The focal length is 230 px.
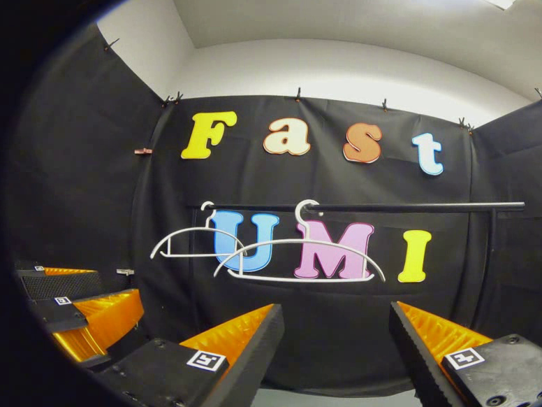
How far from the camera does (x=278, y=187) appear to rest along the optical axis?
1036 mm

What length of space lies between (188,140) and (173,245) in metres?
0.616

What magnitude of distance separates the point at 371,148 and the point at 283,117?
0.495 meters

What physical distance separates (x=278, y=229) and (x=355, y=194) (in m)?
0.405

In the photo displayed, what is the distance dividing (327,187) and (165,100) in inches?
47.43

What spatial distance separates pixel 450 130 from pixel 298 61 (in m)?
1.429

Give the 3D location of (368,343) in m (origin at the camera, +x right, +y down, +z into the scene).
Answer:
(0.414, 0.780, 0.814)

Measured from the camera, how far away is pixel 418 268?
885 millimetres

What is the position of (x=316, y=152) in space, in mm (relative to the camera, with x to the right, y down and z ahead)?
(212, -287, 1053)

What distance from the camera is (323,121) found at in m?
1.088

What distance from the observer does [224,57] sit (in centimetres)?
164.9

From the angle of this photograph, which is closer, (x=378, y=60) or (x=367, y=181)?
(x=367, y=181)

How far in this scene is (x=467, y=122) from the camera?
0.974 meters

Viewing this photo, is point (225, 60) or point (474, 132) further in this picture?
point (225, 60)

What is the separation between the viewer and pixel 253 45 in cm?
168.3

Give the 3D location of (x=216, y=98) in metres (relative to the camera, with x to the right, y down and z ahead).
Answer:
(-0.364, -0.687, 1.184)

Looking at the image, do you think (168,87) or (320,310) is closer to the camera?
(320,310)

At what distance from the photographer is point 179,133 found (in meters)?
1.143

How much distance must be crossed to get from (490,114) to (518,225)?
154.1 centimetres

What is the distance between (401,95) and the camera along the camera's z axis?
4.417 feet

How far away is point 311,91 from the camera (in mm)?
1230
